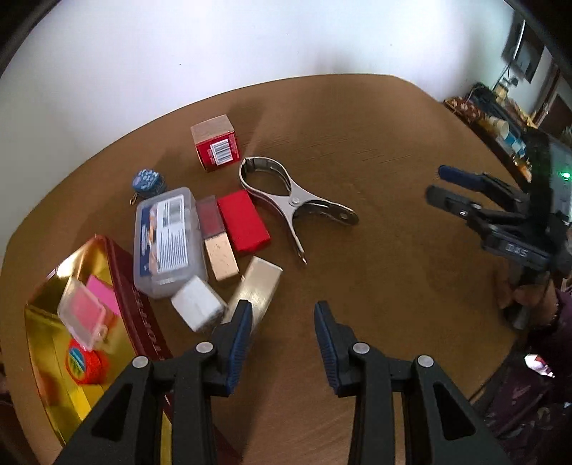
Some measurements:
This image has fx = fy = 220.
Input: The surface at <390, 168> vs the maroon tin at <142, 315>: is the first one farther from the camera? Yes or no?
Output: yes
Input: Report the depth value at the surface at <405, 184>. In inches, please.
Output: 8.7 in
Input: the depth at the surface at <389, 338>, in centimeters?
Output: 15.4 cm
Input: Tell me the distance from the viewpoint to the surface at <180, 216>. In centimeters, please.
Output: 16.4 cm
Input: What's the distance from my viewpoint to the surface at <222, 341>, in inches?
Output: 3.2 in
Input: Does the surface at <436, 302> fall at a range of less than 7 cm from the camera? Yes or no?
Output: no
